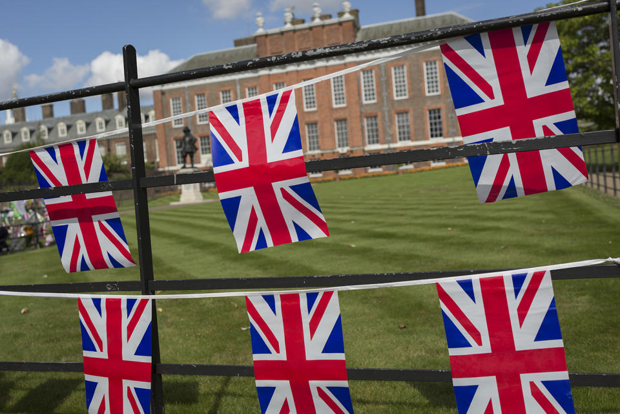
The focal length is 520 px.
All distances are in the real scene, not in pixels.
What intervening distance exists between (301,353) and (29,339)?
398 cm

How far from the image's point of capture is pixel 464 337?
2066 mm

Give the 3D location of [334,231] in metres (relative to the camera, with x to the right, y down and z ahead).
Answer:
(0.56, 0.55, 11.66)

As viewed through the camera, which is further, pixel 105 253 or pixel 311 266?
pixel 311 266

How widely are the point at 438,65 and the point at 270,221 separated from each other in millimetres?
48537

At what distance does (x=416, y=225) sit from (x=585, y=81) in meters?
24.0

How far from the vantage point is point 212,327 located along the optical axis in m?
4.96

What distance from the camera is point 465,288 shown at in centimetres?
205

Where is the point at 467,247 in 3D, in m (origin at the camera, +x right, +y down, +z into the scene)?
(2.49, 0.64, 8.13)

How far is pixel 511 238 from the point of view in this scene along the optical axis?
872 centimetres

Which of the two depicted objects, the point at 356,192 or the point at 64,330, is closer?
the point at 64,330

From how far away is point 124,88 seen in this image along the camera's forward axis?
2.53m

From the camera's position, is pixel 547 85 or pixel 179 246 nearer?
pixel 547 85

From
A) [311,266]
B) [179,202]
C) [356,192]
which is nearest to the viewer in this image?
[311,266]

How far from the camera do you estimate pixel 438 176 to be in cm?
2948

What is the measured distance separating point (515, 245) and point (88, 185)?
6957mm

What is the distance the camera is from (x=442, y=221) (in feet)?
38.4

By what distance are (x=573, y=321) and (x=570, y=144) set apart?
2957 mm

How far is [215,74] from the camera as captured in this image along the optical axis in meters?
2.42

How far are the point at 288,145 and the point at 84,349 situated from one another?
60.7 inches

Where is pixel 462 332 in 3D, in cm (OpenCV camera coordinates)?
(61, 50, 207)

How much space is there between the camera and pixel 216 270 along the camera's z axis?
812 cm

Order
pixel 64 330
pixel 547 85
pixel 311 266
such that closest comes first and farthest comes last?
pixel 547 85 < pixel 64 330 < pixel 311 266
